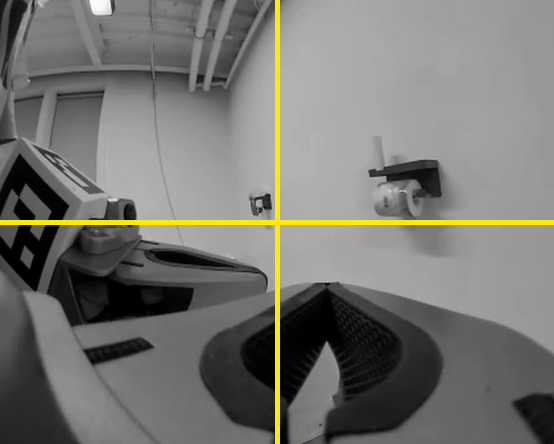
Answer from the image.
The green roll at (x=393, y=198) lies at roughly 16.3 in from the camera.
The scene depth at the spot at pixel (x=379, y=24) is 15.2 in.
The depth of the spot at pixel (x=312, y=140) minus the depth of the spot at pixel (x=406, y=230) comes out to 13.4 in.
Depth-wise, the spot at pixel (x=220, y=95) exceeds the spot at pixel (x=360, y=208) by 64.3 in.
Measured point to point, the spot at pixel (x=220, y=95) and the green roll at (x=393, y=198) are 105.3 in apart.
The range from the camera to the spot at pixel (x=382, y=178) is 21.9 in.
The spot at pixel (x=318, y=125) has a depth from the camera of 31.4 in.
